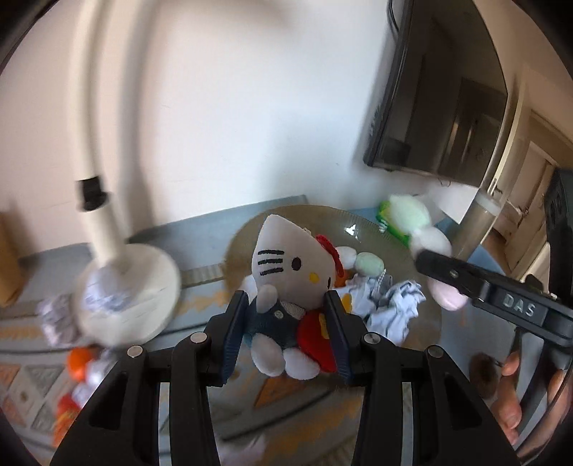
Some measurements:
Which one is more distant from the lens: the point at [316, 184] or the point at [347, 202]?
=> the point at [347, 202]
Using depth, how far is the point at [310, 384] from the point at [260, 186]? A rough figure will do.
=> ~11 inches
Tell me the distance from the viewpoint to the point at [310, 384]. A rough figure will do.
=> ~8 inches
Depth reading at the point at [150, 95]? A rough figure will do.
=> ~7 inches
